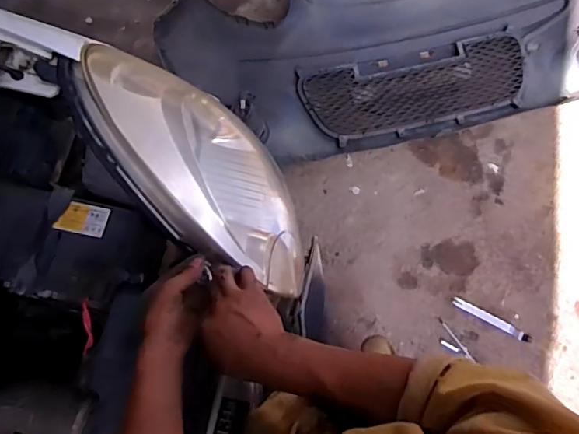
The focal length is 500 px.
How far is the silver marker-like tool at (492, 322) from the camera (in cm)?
147.5
